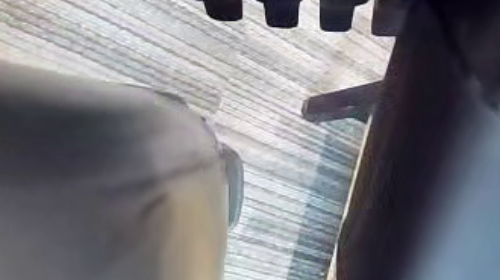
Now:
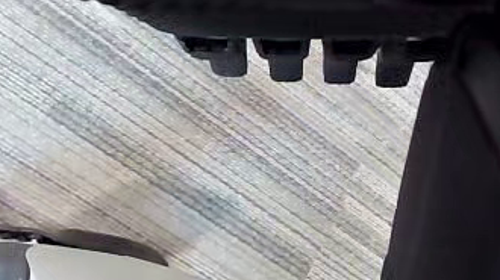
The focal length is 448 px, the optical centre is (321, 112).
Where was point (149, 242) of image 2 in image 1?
[28, 91]
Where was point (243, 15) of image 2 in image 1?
on the gripper
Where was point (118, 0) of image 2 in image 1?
on the gripper
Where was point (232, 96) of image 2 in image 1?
out of view
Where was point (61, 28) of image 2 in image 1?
out of view
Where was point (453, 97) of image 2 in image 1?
on the gripper
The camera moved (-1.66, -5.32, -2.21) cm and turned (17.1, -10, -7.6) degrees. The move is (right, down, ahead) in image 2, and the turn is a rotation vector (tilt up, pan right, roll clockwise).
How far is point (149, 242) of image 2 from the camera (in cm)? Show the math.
Match in image 1: (28, 91)
Lens distortion: small
Corrected for the turn = (28, 91) rotated by (-17.1, 10, 7.6) degrees = (122, 191)
Shift in y = 191 - 242 = -51 px
Pixels from centre = 191 - 112 = 79 px
Depth = (focal length · move down - pixels from centre · move ahead) / shift = (448 · (-5.32) - 79 · (-2.21)) / (-51) = (-2383.36 - (-174.59)) / (-51) = -2208.77 / (-51) = 43.3 cm
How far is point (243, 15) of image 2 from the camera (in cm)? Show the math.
Match in image 1: it moves with the camera, so can't triangulate
Estimated depth ≈ 7.2 cm
